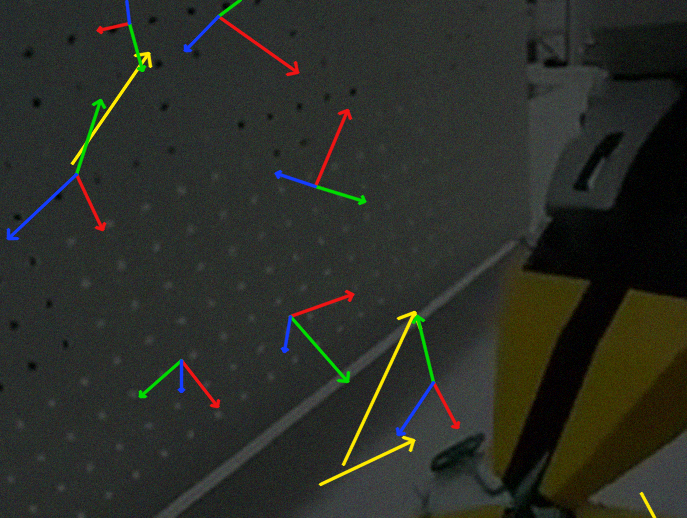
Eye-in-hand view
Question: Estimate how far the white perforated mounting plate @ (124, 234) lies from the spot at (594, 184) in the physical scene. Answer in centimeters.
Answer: 26.6

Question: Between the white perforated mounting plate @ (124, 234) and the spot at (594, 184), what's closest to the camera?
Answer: spot at (594, 184)

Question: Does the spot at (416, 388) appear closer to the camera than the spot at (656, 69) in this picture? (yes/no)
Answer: No

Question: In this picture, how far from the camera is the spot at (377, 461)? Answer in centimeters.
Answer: 38.0

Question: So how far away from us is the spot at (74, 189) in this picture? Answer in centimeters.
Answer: 28.3

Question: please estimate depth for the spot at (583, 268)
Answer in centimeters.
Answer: 11.4

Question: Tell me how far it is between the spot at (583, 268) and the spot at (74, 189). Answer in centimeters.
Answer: 27.0

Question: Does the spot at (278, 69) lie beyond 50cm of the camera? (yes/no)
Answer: No

